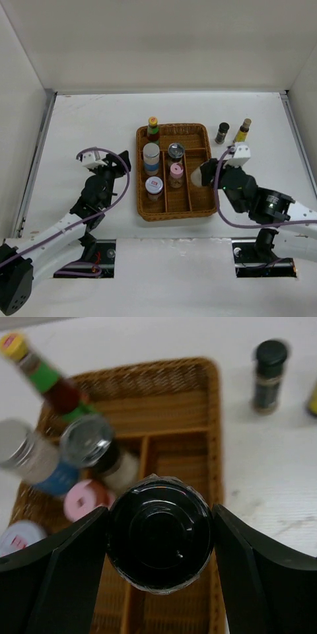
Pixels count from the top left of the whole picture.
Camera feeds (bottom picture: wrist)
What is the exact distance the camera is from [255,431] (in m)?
0.381

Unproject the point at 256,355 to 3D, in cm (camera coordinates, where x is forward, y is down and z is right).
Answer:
(30.6, -14.4, 11.8)

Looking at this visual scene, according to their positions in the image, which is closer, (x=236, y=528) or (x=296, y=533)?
(x=236, y=528)

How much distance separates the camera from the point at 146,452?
13.85 inches

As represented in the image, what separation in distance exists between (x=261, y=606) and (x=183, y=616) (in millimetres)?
273

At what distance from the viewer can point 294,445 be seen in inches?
14.06

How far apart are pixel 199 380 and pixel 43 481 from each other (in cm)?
27.3

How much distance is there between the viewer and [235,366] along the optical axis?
1.427 ft

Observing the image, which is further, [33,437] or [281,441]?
[281,441]

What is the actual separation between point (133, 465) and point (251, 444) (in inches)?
6.88

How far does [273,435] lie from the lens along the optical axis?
37.1 cm

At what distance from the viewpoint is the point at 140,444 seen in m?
0.379

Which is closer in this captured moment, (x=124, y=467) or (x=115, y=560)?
(x=115, y=560)

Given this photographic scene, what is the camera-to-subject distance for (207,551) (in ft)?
0.414

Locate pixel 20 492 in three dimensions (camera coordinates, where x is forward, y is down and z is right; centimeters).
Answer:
(38.3, 2.5, -20.1)

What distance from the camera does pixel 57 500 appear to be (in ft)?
1.375

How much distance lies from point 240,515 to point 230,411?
0.552 feet

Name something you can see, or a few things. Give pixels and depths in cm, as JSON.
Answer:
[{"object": "divider", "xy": [143, 449], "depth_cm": 35.2}, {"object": "pink-capped jar", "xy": [85, 500], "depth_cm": 28.1}]
